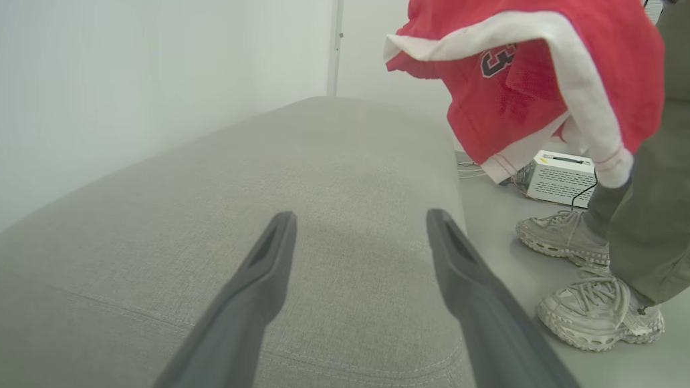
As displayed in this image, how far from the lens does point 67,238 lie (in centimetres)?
34.8

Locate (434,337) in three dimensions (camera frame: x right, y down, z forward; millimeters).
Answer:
(76, 121, 268)

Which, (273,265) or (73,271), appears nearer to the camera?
(273,265)

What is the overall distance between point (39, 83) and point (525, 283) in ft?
3.49

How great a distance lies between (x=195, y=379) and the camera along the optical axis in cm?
5.9

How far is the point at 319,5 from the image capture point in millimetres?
1326

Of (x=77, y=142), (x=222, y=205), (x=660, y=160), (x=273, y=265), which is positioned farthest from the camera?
(x=77, y=142)

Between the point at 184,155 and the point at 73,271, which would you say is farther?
the point at 184,155

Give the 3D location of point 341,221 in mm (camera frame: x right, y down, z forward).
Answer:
(-2, 31, 378)

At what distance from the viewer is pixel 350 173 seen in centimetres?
48.7

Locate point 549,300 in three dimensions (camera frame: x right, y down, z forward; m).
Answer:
(0.449, 0.235, 0.677)

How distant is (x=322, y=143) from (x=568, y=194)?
1.10 m

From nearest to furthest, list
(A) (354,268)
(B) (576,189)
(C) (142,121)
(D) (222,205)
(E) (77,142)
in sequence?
(A) (354,268) < (D) (222,205) < (E) (77,142) < (C) (142,121) < (B) (576,189)

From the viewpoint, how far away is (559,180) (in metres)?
1.20

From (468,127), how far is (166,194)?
37.2 centimetres

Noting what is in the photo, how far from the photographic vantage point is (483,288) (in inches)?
2.81

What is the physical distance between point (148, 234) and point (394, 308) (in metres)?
0.26

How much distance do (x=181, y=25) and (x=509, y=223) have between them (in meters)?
1.09

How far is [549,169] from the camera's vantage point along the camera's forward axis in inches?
46.98

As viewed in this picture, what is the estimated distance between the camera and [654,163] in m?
0.49

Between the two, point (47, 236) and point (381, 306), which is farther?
point (47, 236)

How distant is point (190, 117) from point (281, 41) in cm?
47.9

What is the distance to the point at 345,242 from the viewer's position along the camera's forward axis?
1.138ft
